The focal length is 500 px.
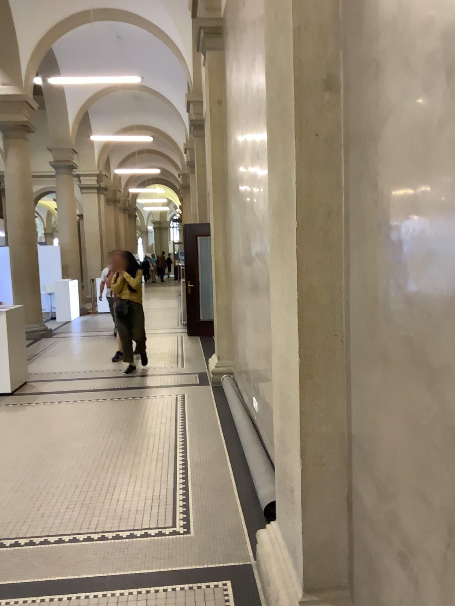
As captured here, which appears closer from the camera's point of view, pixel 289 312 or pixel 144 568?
pixel 289 312

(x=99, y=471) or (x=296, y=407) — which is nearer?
(x=296, y=407)

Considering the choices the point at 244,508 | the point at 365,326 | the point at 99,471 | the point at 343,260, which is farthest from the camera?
the point at 99,471

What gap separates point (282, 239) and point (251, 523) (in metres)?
1.76

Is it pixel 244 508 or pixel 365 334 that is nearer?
pixel 365 334

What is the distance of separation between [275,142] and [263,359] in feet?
6.25

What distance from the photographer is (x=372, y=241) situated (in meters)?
1.56

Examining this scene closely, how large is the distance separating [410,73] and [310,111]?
0.57 m

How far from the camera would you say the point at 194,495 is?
3.29m

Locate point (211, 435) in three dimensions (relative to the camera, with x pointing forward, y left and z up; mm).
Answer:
(4355, 151, -1161)

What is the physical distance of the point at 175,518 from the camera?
3000 mm

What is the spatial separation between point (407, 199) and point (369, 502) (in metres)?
0.99

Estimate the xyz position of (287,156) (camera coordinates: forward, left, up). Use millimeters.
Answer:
(1931, -223, 556)

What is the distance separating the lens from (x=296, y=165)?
71.7 inches

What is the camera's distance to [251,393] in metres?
4.34

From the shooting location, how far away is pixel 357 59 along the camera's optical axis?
1602mm

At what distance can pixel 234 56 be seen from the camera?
176 inches

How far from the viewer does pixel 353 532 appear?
1858 millimetres

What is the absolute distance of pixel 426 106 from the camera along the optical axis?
118cm

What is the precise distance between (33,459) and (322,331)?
2975 mm

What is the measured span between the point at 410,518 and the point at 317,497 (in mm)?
593

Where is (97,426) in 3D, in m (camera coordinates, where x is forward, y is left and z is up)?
(4.61, 1.20, -1.14)

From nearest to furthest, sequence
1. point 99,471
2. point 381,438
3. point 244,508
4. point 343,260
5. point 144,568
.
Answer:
point 381,438 < point 343,260 < point 144,568 < point 244,508 < point 99,471
